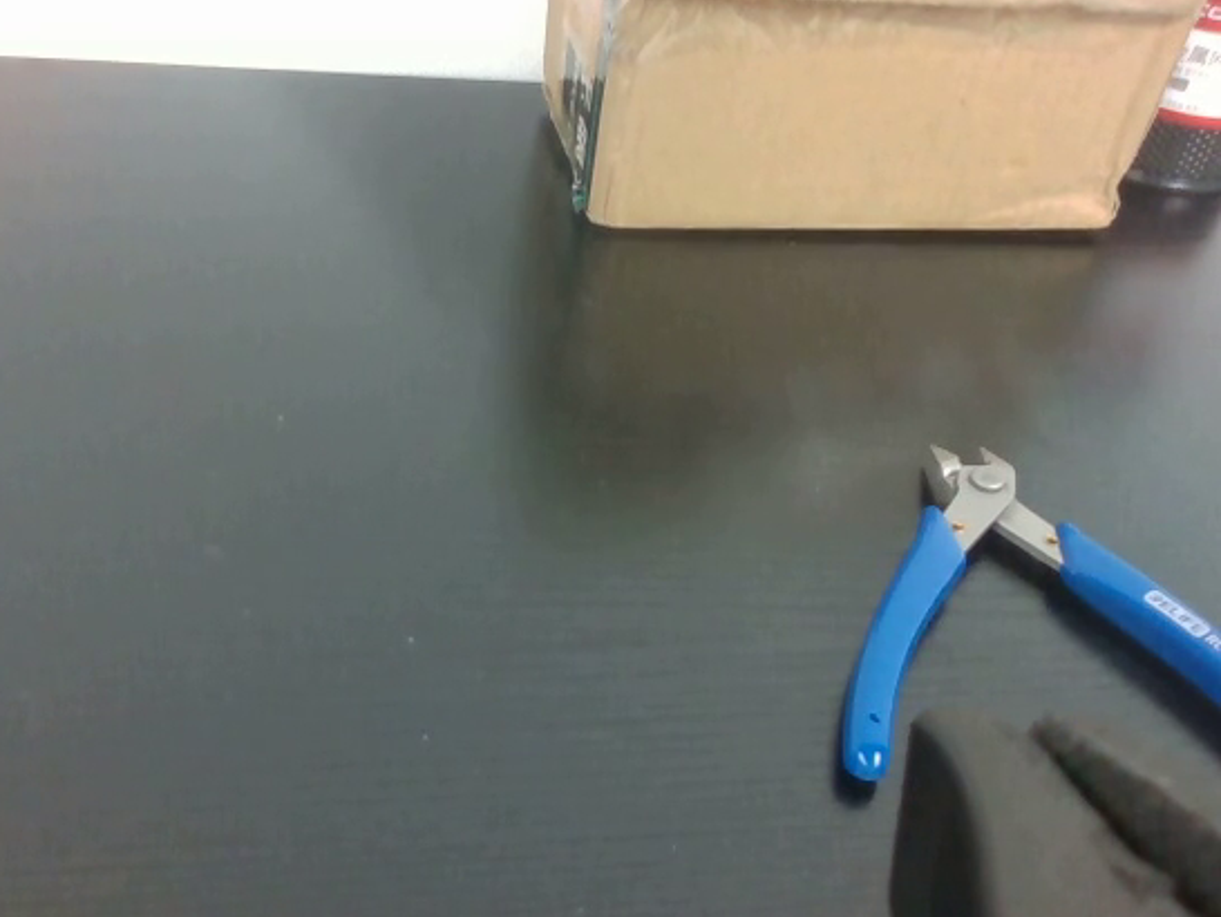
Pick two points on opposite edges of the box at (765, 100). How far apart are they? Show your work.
True size: about 22.6 cm
Edges: (544, 100), (1161, 100)
Size in pixels = 1161 - 544 = 617 px
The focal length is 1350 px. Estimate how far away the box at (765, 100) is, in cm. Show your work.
Depth = focal length * true size / size in pixels = 1350 * 22.6 / 617 = 49.4 cm
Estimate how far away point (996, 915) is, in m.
0.08
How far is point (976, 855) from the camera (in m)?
0.09
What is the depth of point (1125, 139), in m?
0.47
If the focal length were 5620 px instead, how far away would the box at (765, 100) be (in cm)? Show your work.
Depth = focal length * true size / size in pixels = 5620 * 22.6 / 617 = 205.9 cm
